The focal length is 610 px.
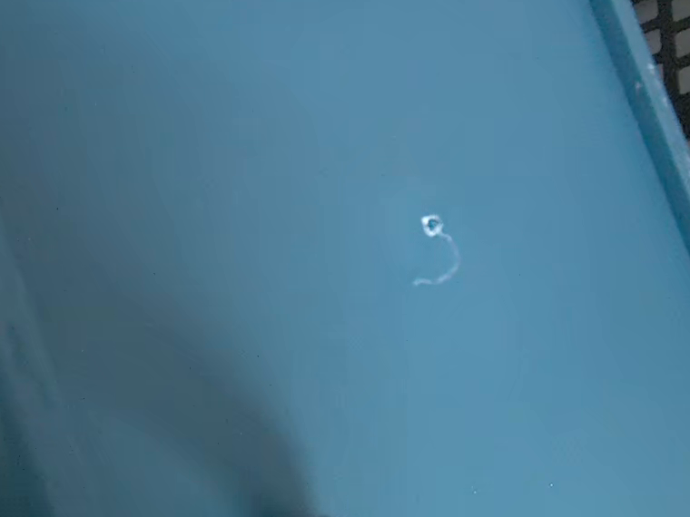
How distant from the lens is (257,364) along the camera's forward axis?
96 mm

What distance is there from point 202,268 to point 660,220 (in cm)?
13.5

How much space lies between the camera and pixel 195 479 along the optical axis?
0.280 feet

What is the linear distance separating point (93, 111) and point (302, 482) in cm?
6.2

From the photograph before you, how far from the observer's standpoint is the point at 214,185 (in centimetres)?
9.7

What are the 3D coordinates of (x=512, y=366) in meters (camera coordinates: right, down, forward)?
(0.030, 0.020, 0.139)

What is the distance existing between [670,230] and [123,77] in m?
0.151

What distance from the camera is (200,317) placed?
9.1 centimetres

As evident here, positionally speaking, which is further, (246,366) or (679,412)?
(679,412)

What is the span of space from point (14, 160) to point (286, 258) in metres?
0.047

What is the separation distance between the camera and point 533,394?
0.141 m

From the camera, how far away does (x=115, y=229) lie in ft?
0.274

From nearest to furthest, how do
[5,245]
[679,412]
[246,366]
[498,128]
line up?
1. [5,245]
2. [246,366]
3. [498,128]
4. [679,412]

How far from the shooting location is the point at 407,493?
113mm

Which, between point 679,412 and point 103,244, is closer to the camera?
point 103,244

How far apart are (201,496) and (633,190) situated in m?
0.138

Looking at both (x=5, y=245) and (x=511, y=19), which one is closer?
(x=5, y=245)

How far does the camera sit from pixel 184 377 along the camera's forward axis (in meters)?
0.087

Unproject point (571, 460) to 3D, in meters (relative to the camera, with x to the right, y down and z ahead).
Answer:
(0.042, 0.037, 0.145)

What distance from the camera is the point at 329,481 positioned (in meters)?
0.101

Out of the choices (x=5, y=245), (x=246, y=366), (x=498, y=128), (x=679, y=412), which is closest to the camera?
(x=5, y=245)

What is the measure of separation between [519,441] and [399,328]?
0.114 feet

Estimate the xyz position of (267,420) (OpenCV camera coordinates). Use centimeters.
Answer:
(-1.3, 2.3, 9.6)
